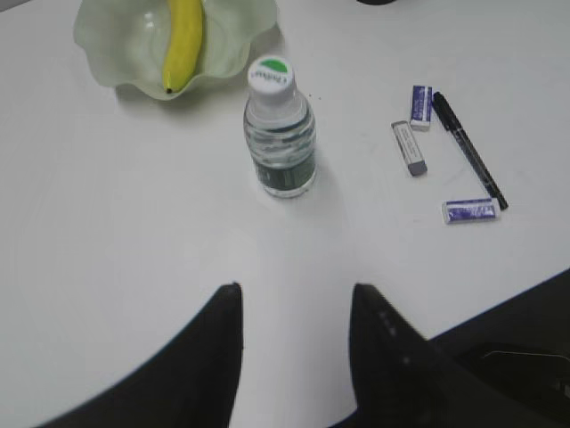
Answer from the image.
> If the robot picked up the banana and carried it over to the bottle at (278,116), would it move up or down in the image?
down
> Is the banana sitting left or right of the bottle in the photo?
left
> Answer farther or closer: relative to the camera, which way must the bottle move to reach the banana?
farther
